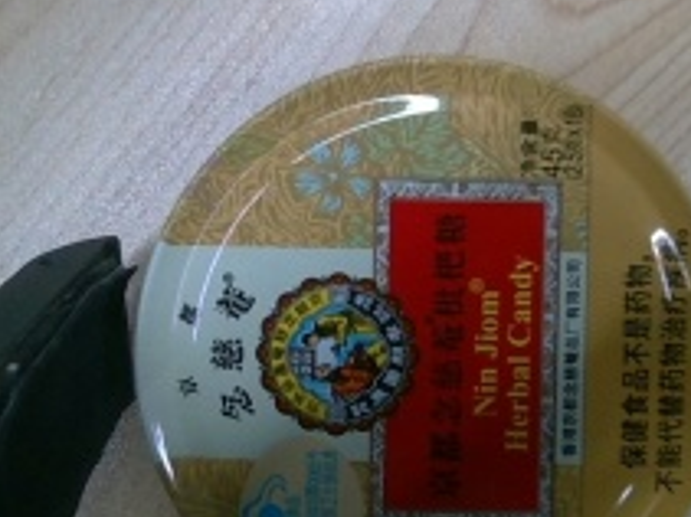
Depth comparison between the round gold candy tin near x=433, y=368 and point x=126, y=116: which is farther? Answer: point x=126, y=116
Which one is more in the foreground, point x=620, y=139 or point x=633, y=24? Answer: point x=620, y=139
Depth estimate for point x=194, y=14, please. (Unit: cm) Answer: 10.6
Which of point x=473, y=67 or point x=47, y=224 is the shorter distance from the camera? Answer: point x=473, y=67
